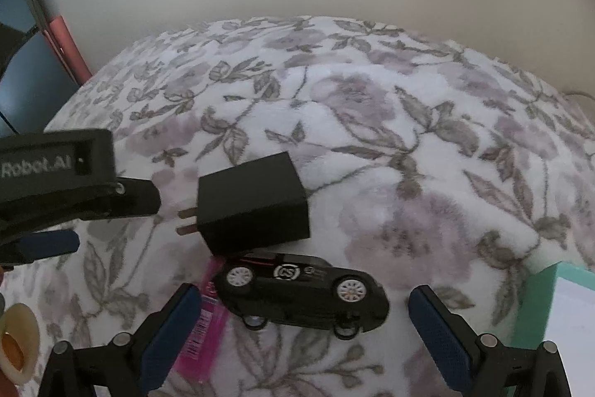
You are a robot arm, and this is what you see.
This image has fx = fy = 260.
**Question:** A tray lid slides in from the camera's right side. Which is hidden first: the pink tube at (205,327) or the black toy car at (304,290)?
**Answer:** The black toy car

**Question:** To correct an aim that landed on the black toy car at (304,290) when the pink tube at (205,327) was the target, which way in the image should it move, right or left?
**Answer:** Left

